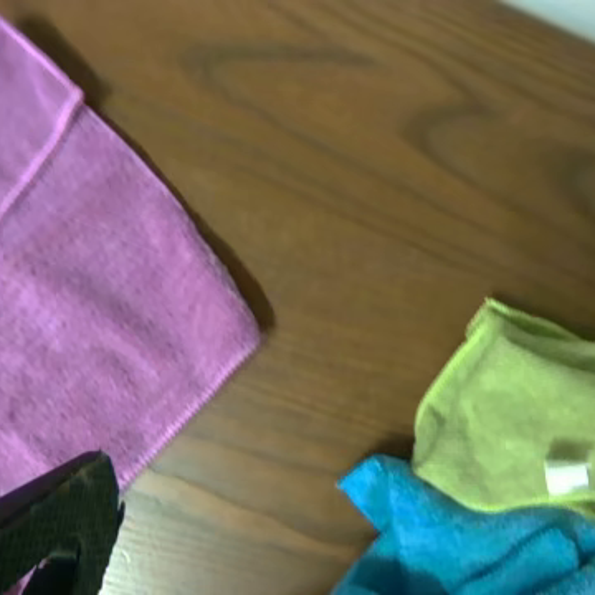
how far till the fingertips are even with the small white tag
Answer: 0.145 m.
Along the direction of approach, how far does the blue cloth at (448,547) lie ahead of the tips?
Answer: 0.134 m.
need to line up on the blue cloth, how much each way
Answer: Right 0.042 m and down 0.173 m.
